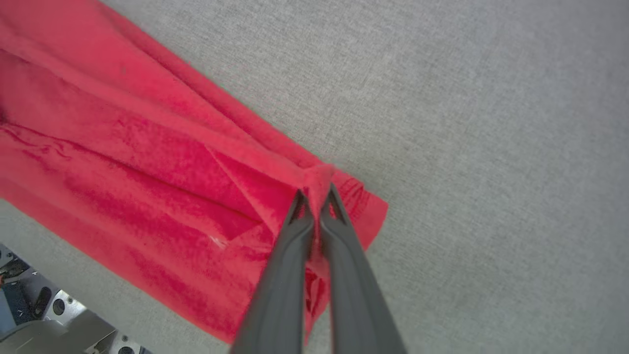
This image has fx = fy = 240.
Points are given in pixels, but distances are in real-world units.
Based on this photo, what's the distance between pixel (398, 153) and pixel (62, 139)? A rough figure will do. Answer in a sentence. Measured in 3D, the distance from pixel (398, 153) to pixel (62, 139) is 9 inches.
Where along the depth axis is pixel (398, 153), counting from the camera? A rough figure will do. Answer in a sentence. Along the camera's viewing axis, pixel (398, 153) is 6 inches out.
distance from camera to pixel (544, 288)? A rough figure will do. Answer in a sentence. In camera coordinates, pixel (544, 288) has a depth of 6 inches.
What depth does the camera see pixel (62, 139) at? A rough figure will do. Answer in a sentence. The distance from the camera to pixel (62, 139) is 7 inches.
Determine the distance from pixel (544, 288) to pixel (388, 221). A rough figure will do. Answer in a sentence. The actual distance between pixel (544, 288) and pixel (388, 221) is close to 5 inches.
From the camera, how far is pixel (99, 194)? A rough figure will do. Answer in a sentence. In camera coordinates, pixel (99, 194) has a depth of 6 inches.
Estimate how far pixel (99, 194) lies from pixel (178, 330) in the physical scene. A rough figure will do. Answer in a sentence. Pixel (99, 194) lies at a distance from pixel (178, 330) of about 4 inches.
